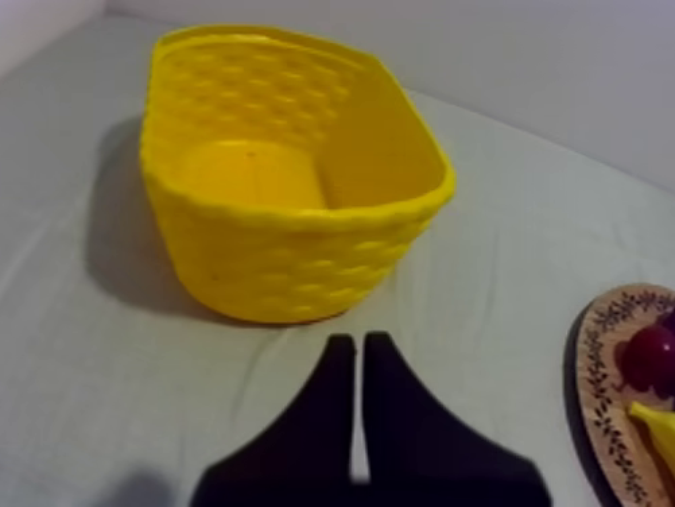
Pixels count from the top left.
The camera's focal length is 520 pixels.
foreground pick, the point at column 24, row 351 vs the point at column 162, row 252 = point at column 24, row 351
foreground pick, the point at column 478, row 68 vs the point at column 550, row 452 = point at column 550, row 452
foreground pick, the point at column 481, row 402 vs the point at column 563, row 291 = point at column 481, row 402
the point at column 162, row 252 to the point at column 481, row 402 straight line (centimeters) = 26.0
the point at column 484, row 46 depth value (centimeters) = 62.4
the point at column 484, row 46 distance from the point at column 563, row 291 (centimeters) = 34.8
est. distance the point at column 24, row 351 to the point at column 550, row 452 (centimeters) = 36.1
